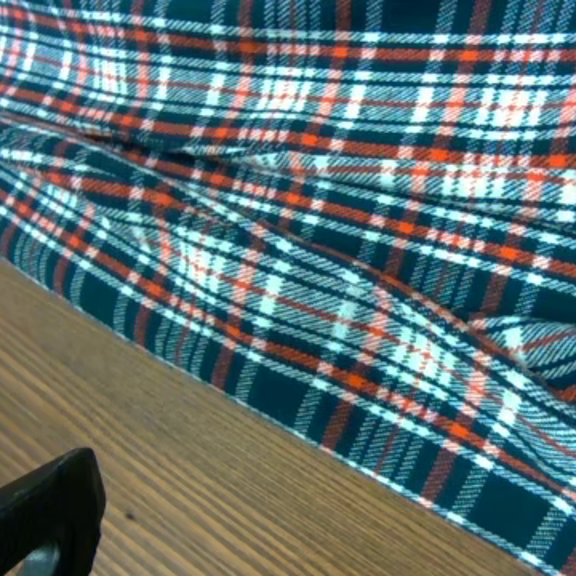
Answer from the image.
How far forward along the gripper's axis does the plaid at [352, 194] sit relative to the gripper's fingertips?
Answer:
127 millimeters
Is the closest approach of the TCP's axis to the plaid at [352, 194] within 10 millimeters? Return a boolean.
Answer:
false
